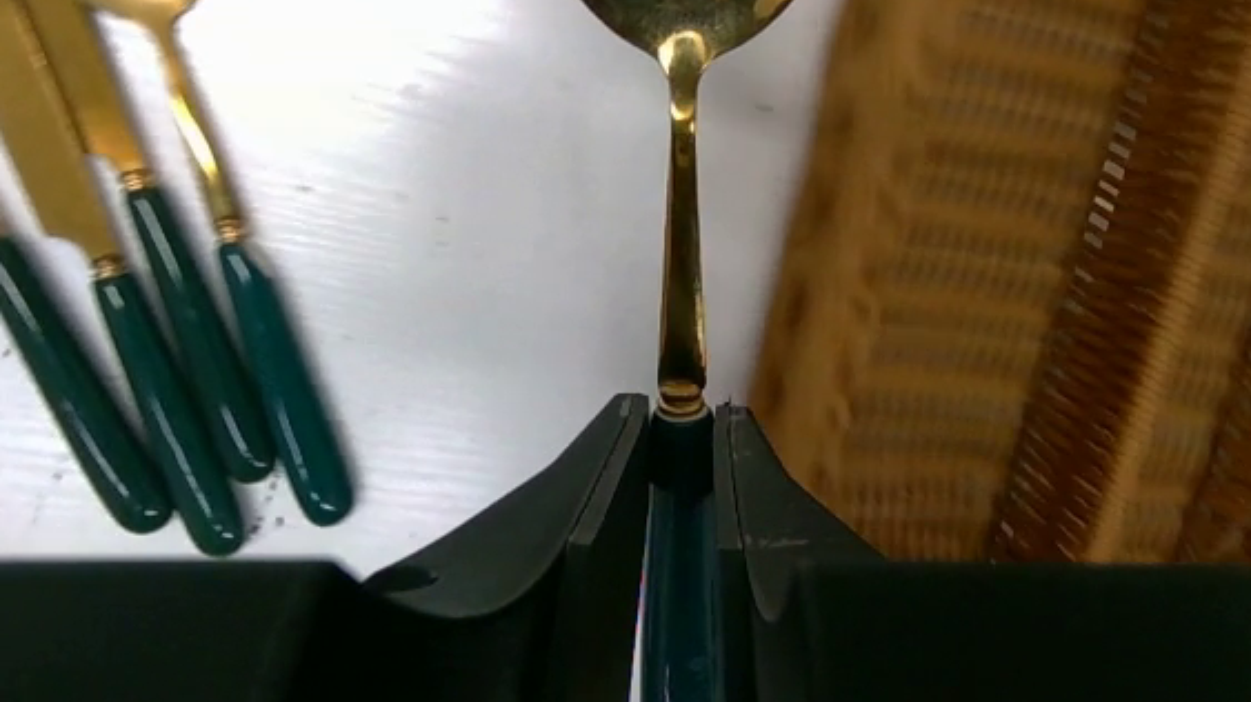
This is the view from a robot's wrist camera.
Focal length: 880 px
How far off is the dark green handle near [307, 447] from whoever took this picture? 0.236 meters
Distance between the knife near [41, 141] and the dark green handle near [307, 447] please 0.098 meters
Can u tell how long the dark green handle near [307, 447] is 0.081 meters
How wide is the dark green handle near [307, 447], so I know how far to open the claw? 0.013 meters
